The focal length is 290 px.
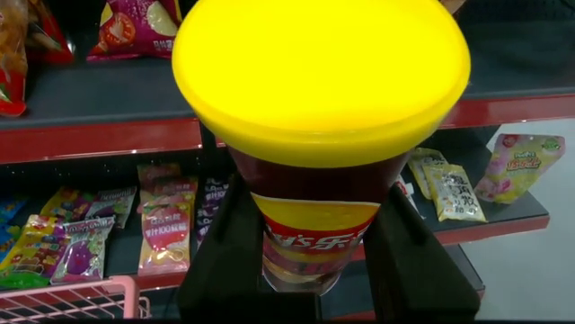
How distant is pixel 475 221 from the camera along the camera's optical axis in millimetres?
777

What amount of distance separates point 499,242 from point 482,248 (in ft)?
0.343

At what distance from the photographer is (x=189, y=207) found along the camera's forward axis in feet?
2.352

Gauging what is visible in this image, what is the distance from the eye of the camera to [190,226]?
69.6cm

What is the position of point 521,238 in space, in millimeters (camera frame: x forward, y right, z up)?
(1346, 1082, -322)

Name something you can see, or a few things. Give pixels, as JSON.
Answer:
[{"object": "spare can", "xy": [320, 90]}]

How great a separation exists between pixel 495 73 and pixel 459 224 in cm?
43.8

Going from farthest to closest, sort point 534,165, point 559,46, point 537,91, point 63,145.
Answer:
point 534,165 → point 559,46 → point 537,91 → point 63,145

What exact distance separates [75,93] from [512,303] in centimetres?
154.0

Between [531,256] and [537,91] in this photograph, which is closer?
[537,91]

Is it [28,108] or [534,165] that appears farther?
[534,165]

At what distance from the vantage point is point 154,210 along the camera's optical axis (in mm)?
702

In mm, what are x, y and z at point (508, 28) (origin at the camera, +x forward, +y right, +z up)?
(646, 494, 314)

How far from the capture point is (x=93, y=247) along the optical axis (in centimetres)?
64.2

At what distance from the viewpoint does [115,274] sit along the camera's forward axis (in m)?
0.621

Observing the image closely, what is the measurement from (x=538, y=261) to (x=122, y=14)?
5.635 ft

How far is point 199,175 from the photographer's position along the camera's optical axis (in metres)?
0.812

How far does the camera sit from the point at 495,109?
43.8 centimetres
